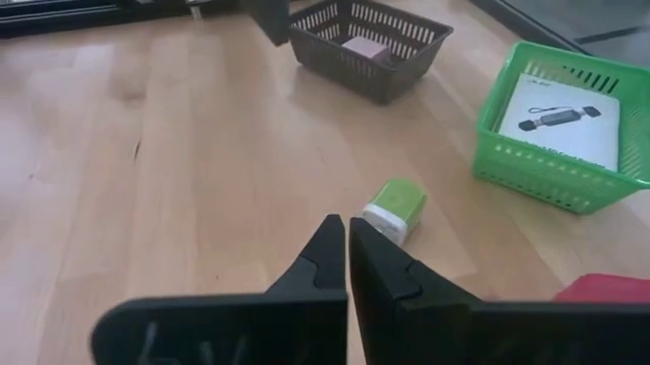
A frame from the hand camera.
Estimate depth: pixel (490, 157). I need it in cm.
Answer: The camera is 26 centimeters from pixel (490, 157).
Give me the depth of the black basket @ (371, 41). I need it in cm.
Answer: That's 38 centimeters.
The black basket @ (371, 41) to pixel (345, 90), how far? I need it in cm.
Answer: About 7 centimeters.
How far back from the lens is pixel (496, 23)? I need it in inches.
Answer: Looks like 19 inches.
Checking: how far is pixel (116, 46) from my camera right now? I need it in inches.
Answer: About 17 inches.
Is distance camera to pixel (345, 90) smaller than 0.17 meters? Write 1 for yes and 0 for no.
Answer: 0
